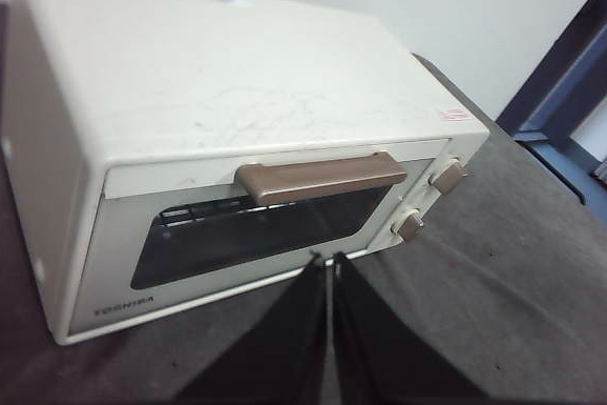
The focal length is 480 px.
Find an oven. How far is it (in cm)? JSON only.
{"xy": [229, 78], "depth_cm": 32.6}
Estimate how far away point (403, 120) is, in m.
0.40
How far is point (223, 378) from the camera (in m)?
0.07
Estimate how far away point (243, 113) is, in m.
0.30
